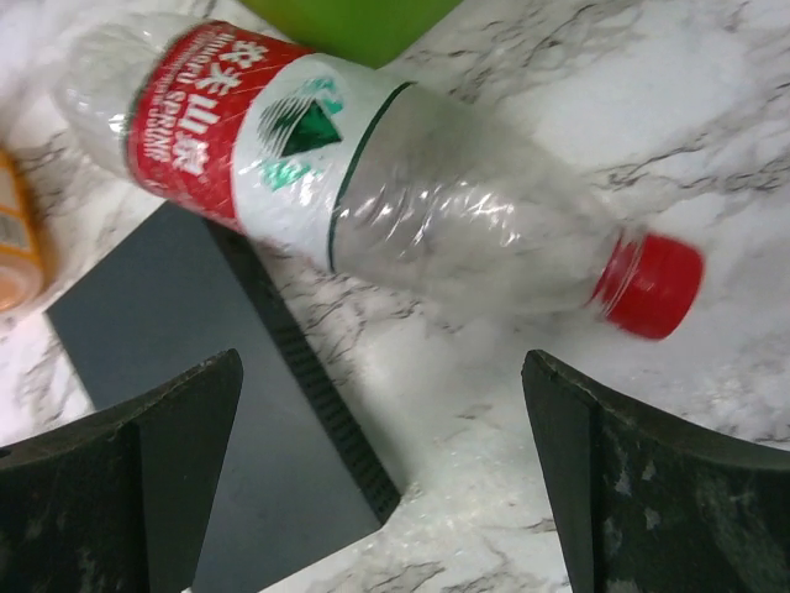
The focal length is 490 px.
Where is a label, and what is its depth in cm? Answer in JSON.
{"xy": [251, 122], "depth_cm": 14.8}
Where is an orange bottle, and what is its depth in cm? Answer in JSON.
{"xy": [20, 253], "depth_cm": 22.9}
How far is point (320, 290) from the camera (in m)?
0.210
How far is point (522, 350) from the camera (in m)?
0.185
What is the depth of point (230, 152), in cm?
15.0
